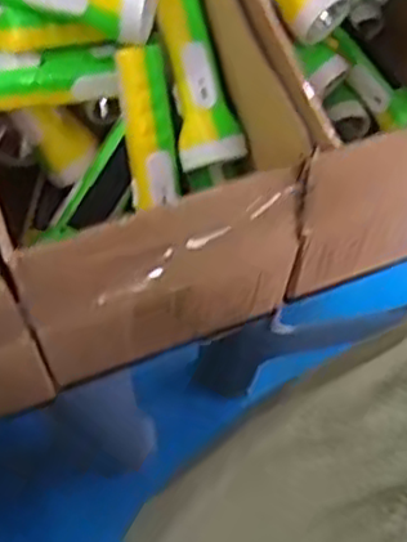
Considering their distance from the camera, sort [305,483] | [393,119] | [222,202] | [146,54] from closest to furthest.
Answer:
[305,483] < [222,202] < [146,54] < [393,119]

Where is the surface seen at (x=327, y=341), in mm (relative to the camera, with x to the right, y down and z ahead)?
(166, 95, 1088)

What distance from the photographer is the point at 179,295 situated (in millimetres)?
603

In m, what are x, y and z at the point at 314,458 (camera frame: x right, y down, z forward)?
(0.059, 0.099, 0.427)

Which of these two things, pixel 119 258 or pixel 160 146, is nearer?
pixel 119 258

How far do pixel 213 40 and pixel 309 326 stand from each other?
507 millimetres

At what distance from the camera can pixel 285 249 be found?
60.7 centimetres

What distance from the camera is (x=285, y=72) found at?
21.39 inches

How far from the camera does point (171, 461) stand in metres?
1.154

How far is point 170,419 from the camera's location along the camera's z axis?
1161 millimetres

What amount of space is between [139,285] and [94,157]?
0.567ft

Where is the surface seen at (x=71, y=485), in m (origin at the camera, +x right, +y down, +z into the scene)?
(-0.175, 0.286, 1.083)

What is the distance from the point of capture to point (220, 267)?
0.586 meters

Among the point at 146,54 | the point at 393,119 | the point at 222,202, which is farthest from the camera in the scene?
the point at 393,119

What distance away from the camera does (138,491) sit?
3.716 ft

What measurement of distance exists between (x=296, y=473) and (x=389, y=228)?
0.928ft

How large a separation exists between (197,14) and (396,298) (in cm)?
53.2

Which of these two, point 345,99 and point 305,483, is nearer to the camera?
point 305,483

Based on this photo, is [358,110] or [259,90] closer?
[259,90]

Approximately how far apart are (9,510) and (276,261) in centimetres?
60.9

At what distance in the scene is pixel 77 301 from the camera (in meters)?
0.561

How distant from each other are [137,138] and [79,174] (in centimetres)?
9.4

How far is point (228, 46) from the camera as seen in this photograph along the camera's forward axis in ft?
2.017
